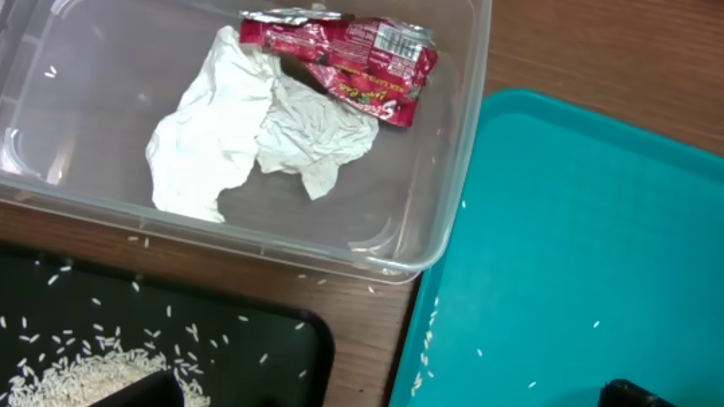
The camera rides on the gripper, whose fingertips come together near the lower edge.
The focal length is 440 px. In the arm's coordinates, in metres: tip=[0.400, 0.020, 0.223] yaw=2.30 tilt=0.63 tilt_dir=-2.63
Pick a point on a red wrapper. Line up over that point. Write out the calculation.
Red wrapper: at (371, 57)
Where the gripper would land: (339, 335)
Offset right in the image ≈ 0.015 m
Offset up in the image ≈ 0.200 m
Image right, in the arm's axes = (cos(yaw), sin(yaw)) = (cos(2.30), sin(2.30)) = (-0.666, 0.746)
Image up, in the arm's axes = (-sin(yaw), cos(yaw)) = (-0.746, -0.666)
Move = offset right · image right + offset up · image up = 0.015 · (-0.666, 0.746) + 0.200 · (-0.746, -0.666) = (-0.159, -0.122) m
Target = tip + move = (0.400, 0.020) + (-0.159, -0.122) = (0.241, -0.102) m
Length of the move = √((-0.159)² + (-0.122)²) = 0.200 m
Already lined up (within 0.02 m)? 0.200 ≥ 0.02, so no
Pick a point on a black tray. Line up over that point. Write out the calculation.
Black tray: at (261, 394)
Where the gripper would land: (339, 335)
Offset right in the image ≈ -0.053 m
Offset up in the image ≈ -0.040 m
Image right, in the arm's axes = (cos(yaw), sin(yaw)) = (cos(2.30), sin(2.30)) = (-0.666, 0.746)
Image up, in the arm's axes = (-sin(yaw), cos(yaw)) = (-0.746, -0.666)
Move = offset right · image right + offset up · image up = -0.053 · (-0.666, 0.746) + (-0.040) · (-0.746, -0.666) = (0.065, -0.013) m
Target = tip + move = (0.400, 0.020) + (0.065, -0.013) = (0.465, 0.007) m
Length of the move = √(0.065² + (-0.013)²) = 0.066 m
Already lined up (within 0.02 m)? 0.066 ≥ 0.02, so no
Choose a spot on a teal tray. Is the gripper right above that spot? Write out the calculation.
Teal tray: at (613, 274)
Where the gripper would land: (339, 335)
Offset right in the image ≈ 0.218 m
Offset up in the image ≈ 0.049 m
Image right, in the arm's axes = (cos(yaw), sin(yaw)) = (cos(2.30), sin(2.30)) = (-0.666, 0.746)
Image up, in the arm's axes = (-sin(yaw), cos(yaw)) = (-0.746, -0.666)
Move = offset right · image right + offset up · image up = 0.218 · (-0.666, 0.746) + 0.049 · (-0.746, -0.666) = (-0.182, 0.130) m
Target = tip + move = (0.400, 0.020) + (-0.182, 0.130) = (0.218, 0.150) m
Length of the move = √((-0.182)² + 0.130²) = 0.224 m
Lined up (within 0.02 m)? 0.224 ≥ 0.02, so no
